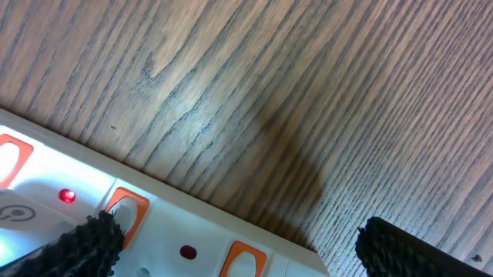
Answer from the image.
what's the in-plane offset to the red light from the tool tip's line Left by 0.07m; up by 0.01m.
Is the gripper going to be short of the red light even after moving 0.02m in the direction it points? (Y/N) N.
